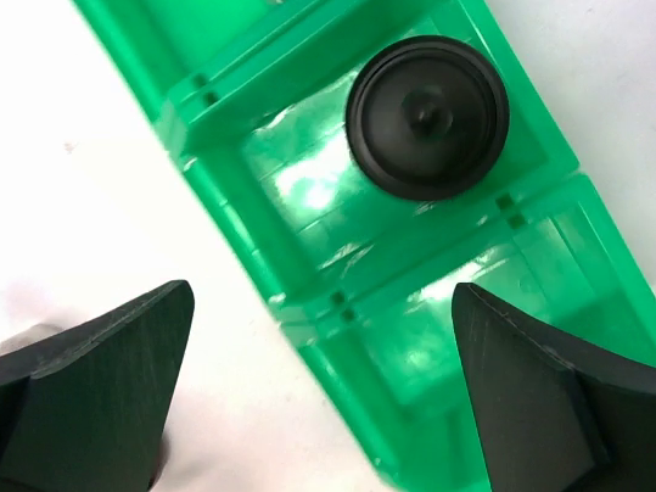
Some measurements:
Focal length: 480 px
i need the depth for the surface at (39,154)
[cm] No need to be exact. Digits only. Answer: 33
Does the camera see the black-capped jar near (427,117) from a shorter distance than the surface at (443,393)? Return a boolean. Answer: True
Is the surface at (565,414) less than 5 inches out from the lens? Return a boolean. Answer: True
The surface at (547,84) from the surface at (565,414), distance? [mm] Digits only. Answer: 237
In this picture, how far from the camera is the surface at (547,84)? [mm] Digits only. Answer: 262
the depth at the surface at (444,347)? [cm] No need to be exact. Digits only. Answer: 30
